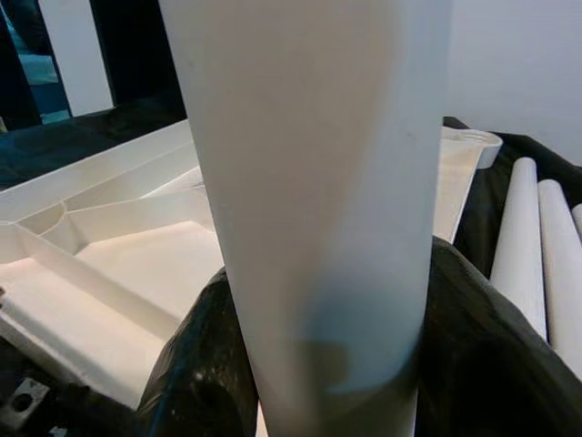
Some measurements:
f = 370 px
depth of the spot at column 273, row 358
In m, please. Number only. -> 0.062
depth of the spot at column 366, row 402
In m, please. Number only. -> 0.061
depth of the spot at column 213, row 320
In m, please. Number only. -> 0.063
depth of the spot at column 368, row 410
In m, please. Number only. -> 0.062
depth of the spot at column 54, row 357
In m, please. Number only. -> 0.198
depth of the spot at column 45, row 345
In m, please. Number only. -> 0.203
